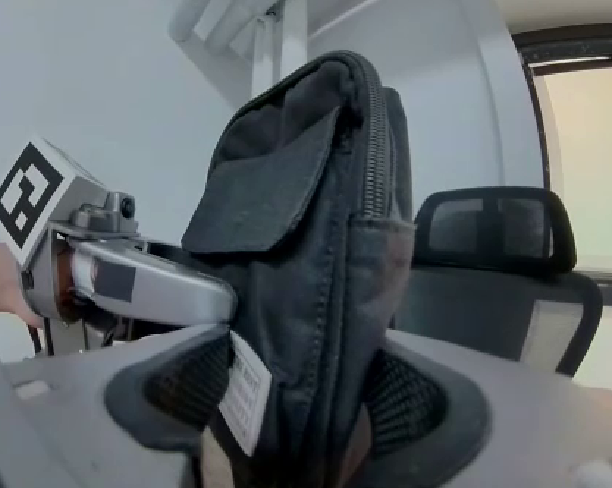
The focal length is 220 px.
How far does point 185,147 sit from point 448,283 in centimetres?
109.4

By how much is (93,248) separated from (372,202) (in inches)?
5.18

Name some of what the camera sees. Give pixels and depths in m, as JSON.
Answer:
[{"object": "bag", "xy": [307, 268], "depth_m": 0.093}]

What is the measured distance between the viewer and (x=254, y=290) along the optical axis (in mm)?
107

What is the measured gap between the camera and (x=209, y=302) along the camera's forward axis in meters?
0.095

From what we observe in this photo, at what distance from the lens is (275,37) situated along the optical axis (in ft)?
2.176

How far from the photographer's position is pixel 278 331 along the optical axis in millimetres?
98

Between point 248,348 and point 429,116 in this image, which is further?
point 429,116

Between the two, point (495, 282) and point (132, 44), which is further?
point (132, 44)

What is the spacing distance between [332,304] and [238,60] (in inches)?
53.90

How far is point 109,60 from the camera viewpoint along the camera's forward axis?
0.541 metres

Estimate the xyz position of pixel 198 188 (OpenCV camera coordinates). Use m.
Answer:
(-0.495, -0.251, 0.935)

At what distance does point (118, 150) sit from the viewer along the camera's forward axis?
0.673 metres

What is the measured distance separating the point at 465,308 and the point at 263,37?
1.151 m

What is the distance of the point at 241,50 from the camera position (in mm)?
907

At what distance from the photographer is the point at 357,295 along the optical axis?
0.273 ft

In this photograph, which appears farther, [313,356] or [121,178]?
[121,178]

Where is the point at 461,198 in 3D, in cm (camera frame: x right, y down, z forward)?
(36.2, -9.7, 45.3)
